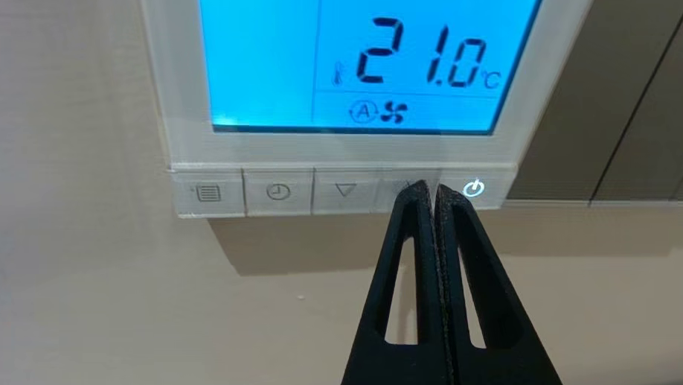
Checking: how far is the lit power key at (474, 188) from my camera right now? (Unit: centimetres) 12.9 centimetres
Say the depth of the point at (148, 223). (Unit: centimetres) 14.4 centimetres
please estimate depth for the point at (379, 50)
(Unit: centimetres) 10.2 centimetres
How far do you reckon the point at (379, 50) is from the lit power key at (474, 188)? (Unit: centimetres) 4.9 centimetres
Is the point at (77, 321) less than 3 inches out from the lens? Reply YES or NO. NO
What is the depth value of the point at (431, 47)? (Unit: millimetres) 103 millimetres
